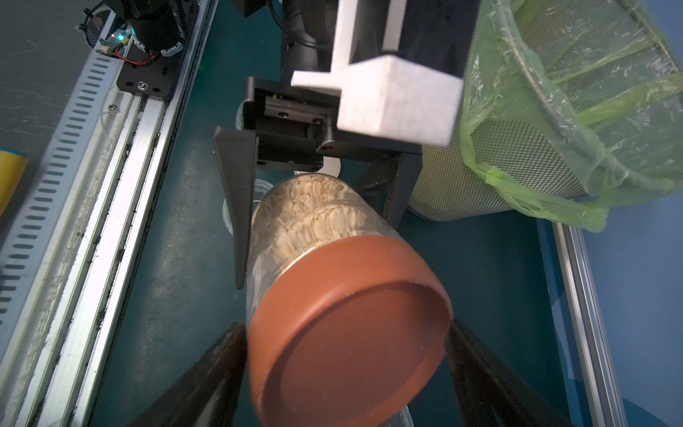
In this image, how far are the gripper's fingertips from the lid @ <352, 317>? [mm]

around 26 mm

